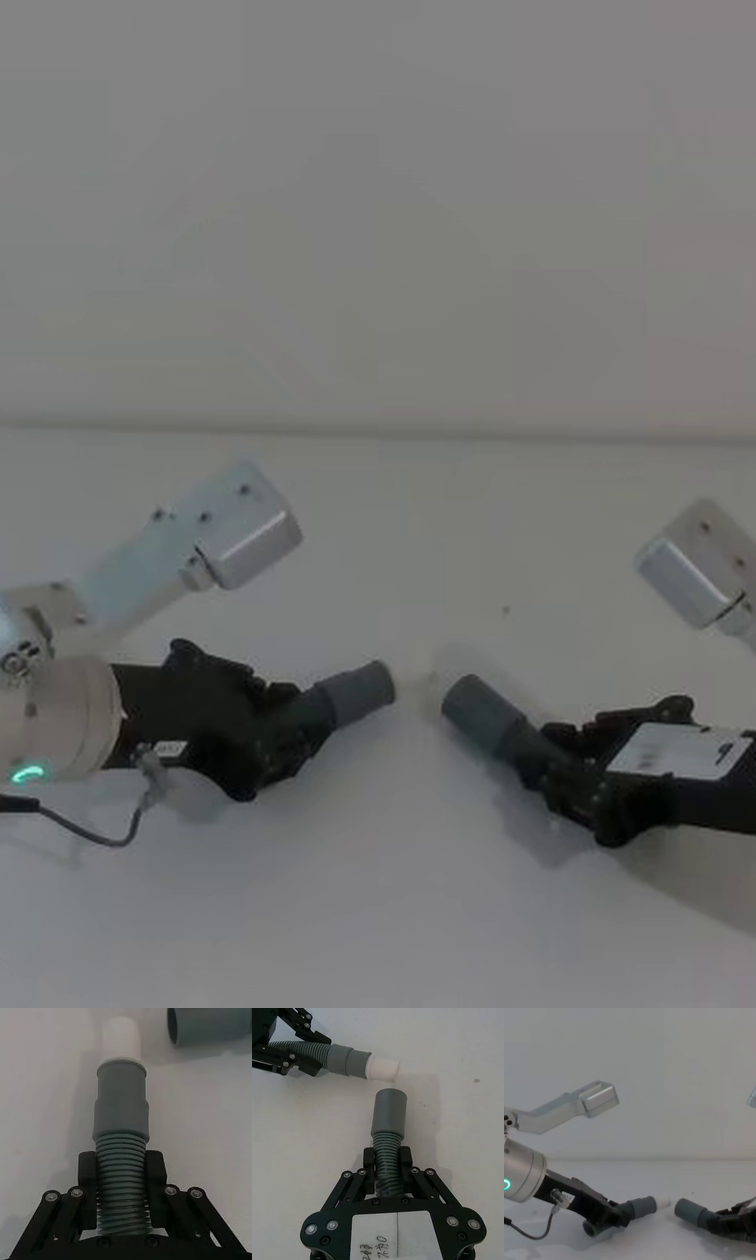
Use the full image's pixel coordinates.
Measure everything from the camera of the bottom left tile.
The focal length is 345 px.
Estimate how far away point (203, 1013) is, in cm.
15.2
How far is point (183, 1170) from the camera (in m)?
0.15
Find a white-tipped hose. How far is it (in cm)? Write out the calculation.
Position in the image: (120, 1100)
Edge pixels: (94, 1126), (147, 1125)
Apparent span = sqrt((147 - 94)^2 + (1126 - 1125)^2) = 53 px
Physical span ≈ 2.4 cm
Depth = focal length * physical span / apparent span = 345 * 2.4 / 53 = 15.6 cm
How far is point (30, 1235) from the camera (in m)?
0.12
